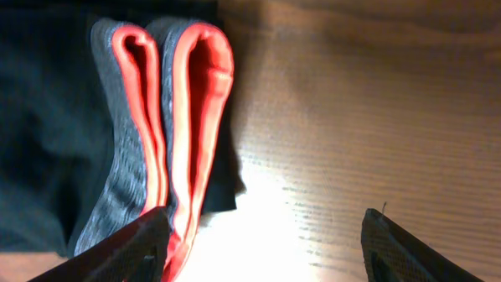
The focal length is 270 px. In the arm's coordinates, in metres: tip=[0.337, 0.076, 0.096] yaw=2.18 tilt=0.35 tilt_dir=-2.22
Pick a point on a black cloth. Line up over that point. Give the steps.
Black cloth: pixel (56, 132)
Where the gripper would land: (282, 163)
Error right in the image ≈ -0.159 m
Error up in the image ≈ 0.024 m
Image right, in the arm's axes = (cos(yaw), sin(yaw)) = (cos(2.18), sin(2.18)) = (-0.572, 0.820)
Image up, in the arm's axes = (-sin(yaw), cos(yaw)) = (-0.820, -0.572)
Move = error right × image right + error up × image up = -0.159 × (-0.572, 0.820) + 0.024 × (-0.820, -0.572) = (0.071, -0.144) m
New position = tip + move = (0.337, 0.076) + (0.071, -0.144) = (0.408, -0.068) m
Distance to move = √(0.071² + (-0.144)²) = 0.161 m
Lined up before moving (within 0.02 m)? 0.161 ≥ 0.02, so no
